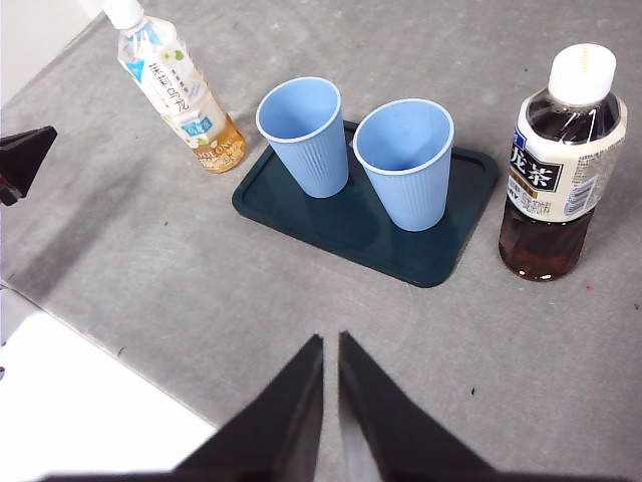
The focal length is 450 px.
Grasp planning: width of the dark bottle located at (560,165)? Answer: ~2.6 inches
